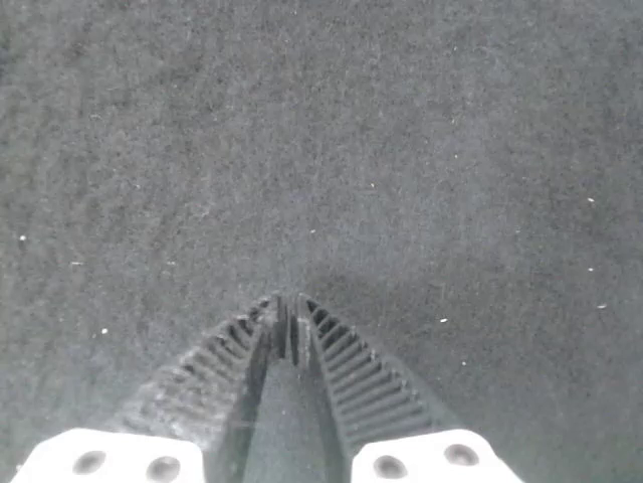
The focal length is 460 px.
the depth at the spot at pixel [465, 375]? approximately 14.0 centimeters
From the viewpoint of this shot, is the spot at pixel [75, 330] under 9 centimeters away? (yes/no) no
At what distance from the camera does the spot at pixel [325, 19] appear? approximately 15.0 centimeters
Estimate depth: the spot at pixel [229, 115]. approximately 14.7 centimeters
What distance separates the spot at pixel [111, 309] from the camera? approximately 14.1 centimeters
